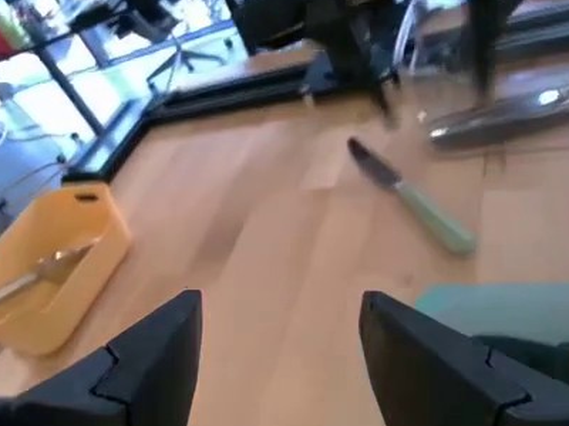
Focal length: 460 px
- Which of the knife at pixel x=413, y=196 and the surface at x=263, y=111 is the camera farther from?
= surface at x=263, y=111
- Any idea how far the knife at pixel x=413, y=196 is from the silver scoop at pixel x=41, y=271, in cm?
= 41.0
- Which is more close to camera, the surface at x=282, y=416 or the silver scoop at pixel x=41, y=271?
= surface at x=282, y=416
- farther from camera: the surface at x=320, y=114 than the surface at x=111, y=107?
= No.
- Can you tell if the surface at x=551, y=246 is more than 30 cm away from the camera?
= Yes.
